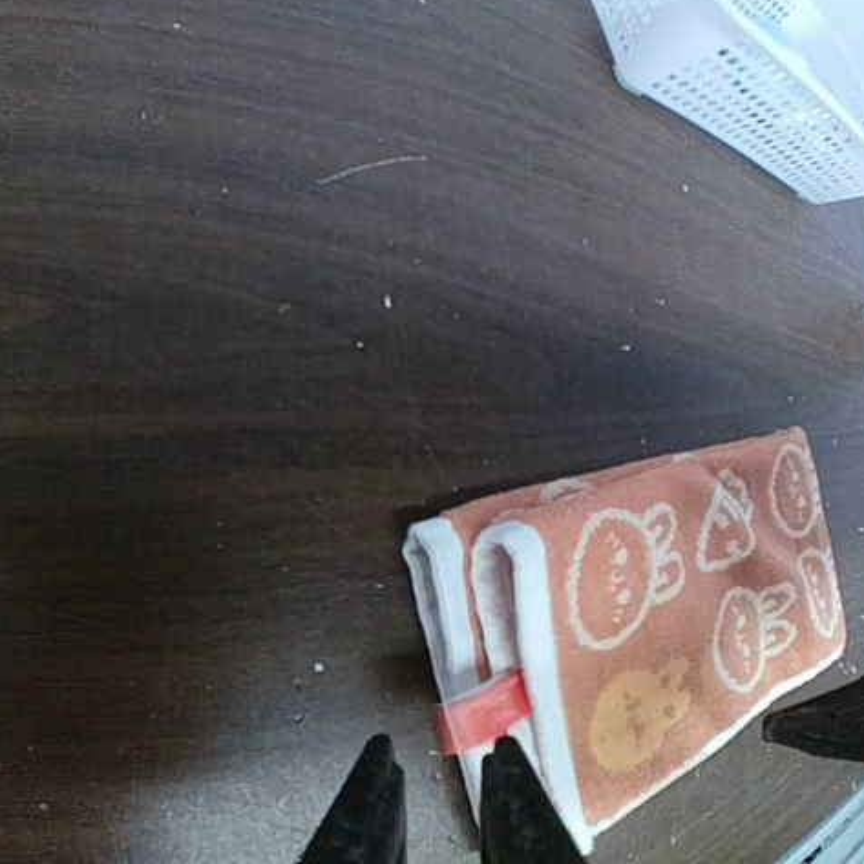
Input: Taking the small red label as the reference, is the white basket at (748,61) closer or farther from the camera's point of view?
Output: farther
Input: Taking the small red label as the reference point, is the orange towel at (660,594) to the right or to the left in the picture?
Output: right
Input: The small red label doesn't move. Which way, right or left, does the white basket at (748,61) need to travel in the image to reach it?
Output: left
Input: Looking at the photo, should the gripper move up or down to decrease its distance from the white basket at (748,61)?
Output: up
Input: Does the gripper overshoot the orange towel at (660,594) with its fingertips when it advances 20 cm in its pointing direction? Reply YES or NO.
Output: YES
